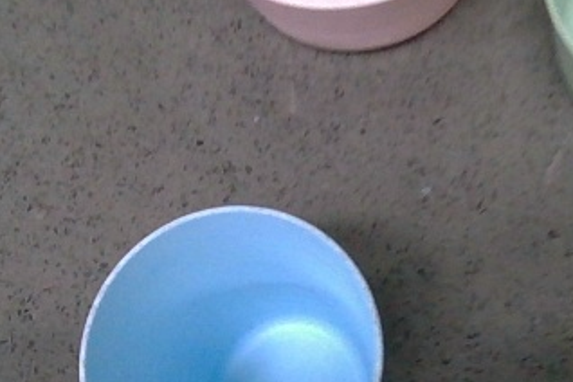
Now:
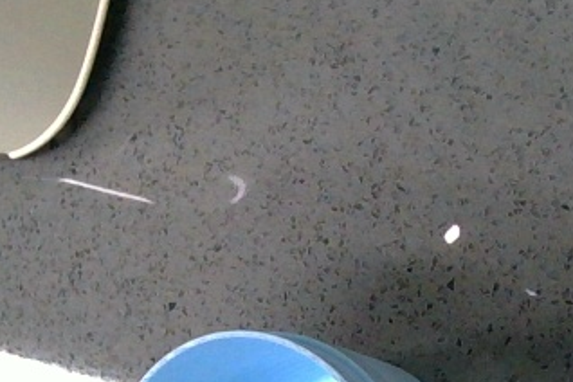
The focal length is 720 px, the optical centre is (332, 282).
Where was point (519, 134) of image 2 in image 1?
out of view
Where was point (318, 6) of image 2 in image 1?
out of view
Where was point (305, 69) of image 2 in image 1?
out of view
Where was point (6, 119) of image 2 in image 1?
out of view
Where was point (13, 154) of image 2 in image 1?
out of view
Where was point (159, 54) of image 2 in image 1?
out of view
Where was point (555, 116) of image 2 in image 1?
out of view
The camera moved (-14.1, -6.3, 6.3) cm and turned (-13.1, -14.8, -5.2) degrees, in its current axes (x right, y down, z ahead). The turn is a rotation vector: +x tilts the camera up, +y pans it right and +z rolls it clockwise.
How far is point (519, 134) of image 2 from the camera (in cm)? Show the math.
In image 1: out of view, so can't triangulate
Depth by eye: about 24.6 cm
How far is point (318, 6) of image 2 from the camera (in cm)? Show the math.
In image 1: out of view, so can't triangulate
Depth by eye: about 27.9 cm
